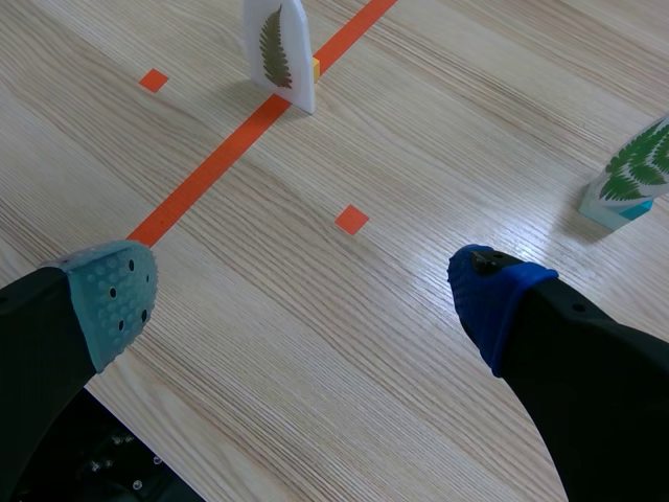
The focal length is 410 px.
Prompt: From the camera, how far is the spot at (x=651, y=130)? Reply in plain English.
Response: Estimated at 26.7cm.

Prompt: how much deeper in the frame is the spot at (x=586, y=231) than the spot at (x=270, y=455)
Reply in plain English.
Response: by 5.9cm

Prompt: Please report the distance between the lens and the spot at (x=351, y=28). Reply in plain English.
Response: Around 38.6cm.

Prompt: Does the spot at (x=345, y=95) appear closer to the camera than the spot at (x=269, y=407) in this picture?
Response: No

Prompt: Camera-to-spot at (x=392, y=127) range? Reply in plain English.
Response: The camera is 34.9cm from the spot at (x=392, y=127).

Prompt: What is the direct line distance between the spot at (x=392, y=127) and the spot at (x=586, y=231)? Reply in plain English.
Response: 17.8cm or so.

